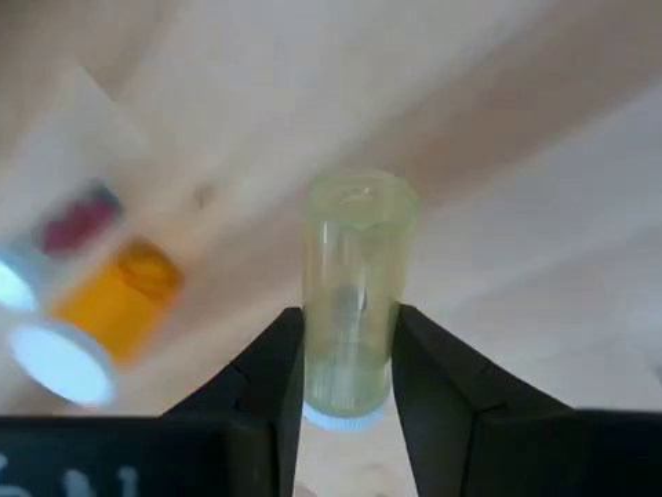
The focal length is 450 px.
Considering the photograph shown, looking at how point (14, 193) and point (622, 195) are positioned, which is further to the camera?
point (14, 193)

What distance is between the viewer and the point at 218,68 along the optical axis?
158 mm

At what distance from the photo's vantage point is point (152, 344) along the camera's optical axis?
0.904 feet

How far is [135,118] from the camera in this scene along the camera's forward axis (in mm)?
178

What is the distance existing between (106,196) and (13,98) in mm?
57

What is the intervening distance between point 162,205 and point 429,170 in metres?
0.12

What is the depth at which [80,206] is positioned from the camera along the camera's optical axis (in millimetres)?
197

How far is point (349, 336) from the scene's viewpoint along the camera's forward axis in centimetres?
10.3

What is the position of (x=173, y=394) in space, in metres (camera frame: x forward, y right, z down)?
(0.305, -0.111, 0.102)

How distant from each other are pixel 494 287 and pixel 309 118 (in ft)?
0.33

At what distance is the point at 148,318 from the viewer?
0.668 ft

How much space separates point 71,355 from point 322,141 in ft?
0.42

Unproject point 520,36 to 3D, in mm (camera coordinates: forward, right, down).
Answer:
(131, 54, -61)

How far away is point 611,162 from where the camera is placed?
14.6cm

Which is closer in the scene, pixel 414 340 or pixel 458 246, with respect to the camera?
pixel 414 340

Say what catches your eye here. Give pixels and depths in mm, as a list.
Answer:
- greenish bottle [352,282]: 100 mm

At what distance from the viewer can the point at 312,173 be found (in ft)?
0.57
